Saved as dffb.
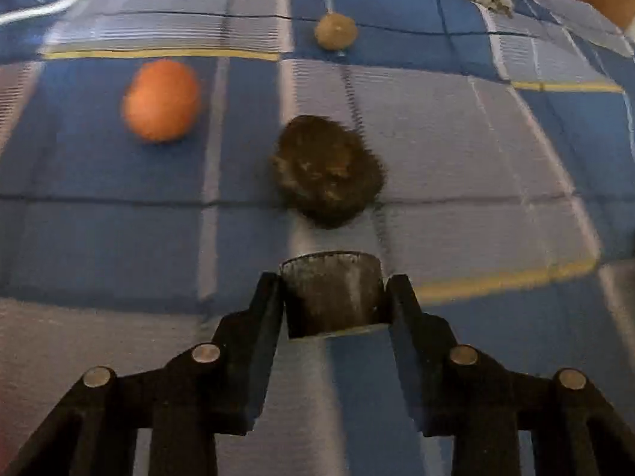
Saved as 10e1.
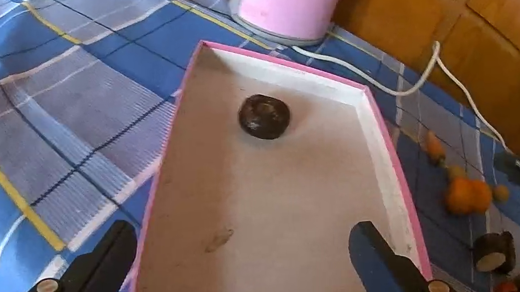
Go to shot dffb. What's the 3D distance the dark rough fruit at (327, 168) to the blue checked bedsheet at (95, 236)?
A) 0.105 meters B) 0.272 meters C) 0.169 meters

A

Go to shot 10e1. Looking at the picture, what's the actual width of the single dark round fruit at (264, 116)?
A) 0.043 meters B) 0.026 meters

A

